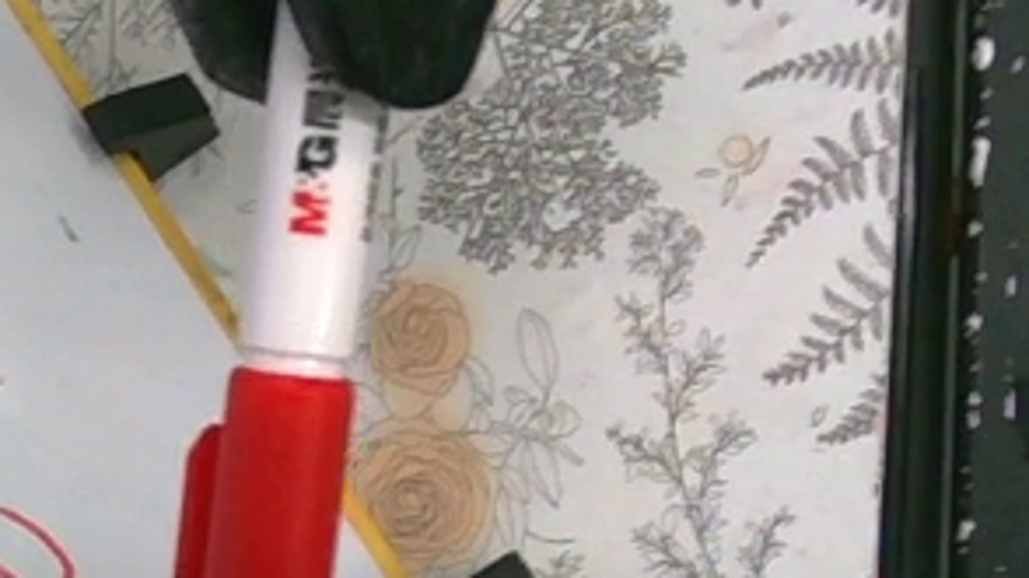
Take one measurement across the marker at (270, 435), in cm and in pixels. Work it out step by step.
Physical size ≈ 1.2 cm
Edge pixels: (208, 428), (347, 444)
Size in pixels = sqrt((347 - 208)^2 + (444 - 428)^2) = 140 px
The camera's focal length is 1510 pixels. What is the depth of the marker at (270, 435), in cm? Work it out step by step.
Distance = focal length * physical size / size in pixels = 1510 * 1.2 / 140 = 12.9 cm
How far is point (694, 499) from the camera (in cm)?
37.4
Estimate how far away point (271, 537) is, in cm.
12.3
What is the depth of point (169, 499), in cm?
33.7
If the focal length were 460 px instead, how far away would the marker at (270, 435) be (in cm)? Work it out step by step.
Distance = focal length * physical size / size in pixels = 460 * 1.2 / 140 = 3.9 cm
